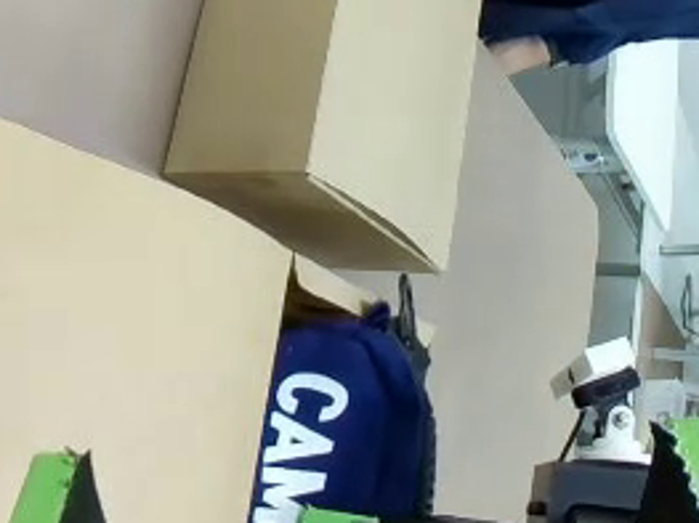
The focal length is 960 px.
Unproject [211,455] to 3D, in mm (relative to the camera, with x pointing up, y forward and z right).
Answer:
(-80, 386, -56)

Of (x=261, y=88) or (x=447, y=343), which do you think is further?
(x=447, y=343)

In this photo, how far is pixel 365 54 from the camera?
0.475 m

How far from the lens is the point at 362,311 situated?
0.495 meters

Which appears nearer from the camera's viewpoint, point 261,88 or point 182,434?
point 182,434

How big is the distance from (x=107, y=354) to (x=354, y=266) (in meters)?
0.304

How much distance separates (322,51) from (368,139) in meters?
0.056

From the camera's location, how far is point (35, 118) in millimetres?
398

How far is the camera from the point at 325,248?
57.3 centimetres

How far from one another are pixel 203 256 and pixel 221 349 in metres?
0.041

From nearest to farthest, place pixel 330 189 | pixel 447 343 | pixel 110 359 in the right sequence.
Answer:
pixel 110 359, pixel 330 189, pixel 447 343

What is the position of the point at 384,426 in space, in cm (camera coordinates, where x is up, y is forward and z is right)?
(-8.3, 48.1, 1.7)

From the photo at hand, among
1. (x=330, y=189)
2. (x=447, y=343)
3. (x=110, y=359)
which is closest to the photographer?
(x=110, y=359)

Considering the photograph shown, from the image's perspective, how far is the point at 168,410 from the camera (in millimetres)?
359

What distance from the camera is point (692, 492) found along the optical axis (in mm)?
120

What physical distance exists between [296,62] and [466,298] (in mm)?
450

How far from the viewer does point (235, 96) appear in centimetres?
46.2

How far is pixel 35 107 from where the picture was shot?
39.8 centimetres

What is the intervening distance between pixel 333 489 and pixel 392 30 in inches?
9.45

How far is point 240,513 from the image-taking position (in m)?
0.407

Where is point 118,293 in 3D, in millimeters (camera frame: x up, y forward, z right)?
(-12, 332, -81)

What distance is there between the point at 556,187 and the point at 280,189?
0.700m
